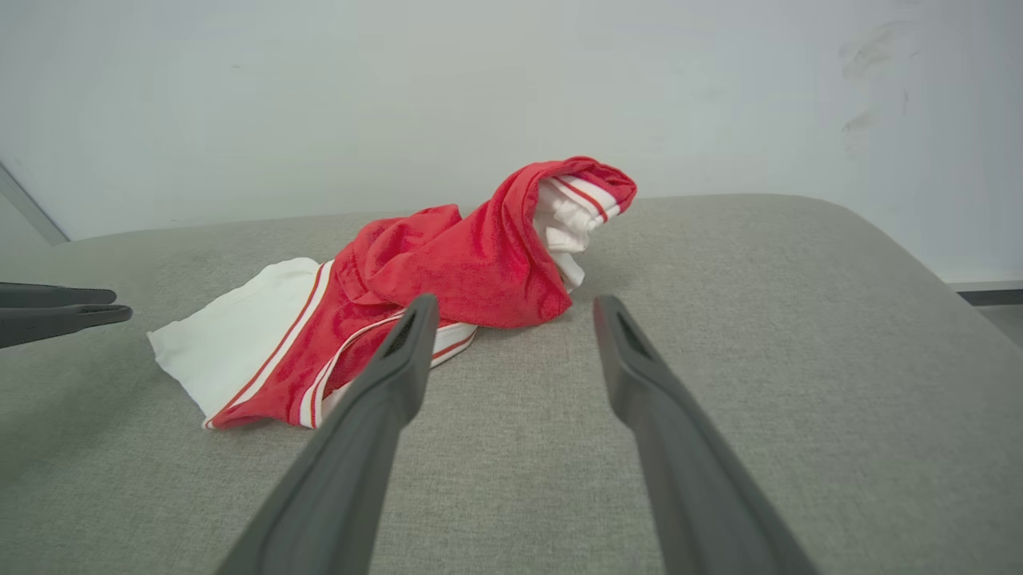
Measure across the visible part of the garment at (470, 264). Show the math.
Actual size: about 32.5 cm
Edges: (189, 393), (635, 189)
Size in pixels = sqrt((635 - 189)^2 + (393 - 189)^2) = 490 px
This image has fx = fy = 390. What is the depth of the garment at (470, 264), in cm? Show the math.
Distance = focal length * actual size / size in pixels = 390 * 32.5 / 490 = 25.9 cm
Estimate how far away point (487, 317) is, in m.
0.260
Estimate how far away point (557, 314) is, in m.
0.273
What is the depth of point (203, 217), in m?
0.687
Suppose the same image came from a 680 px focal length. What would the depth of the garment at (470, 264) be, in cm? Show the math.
Distance = focal length * actual size / size in pixels = 680 * 32.5 / 490 = 45.1 cm
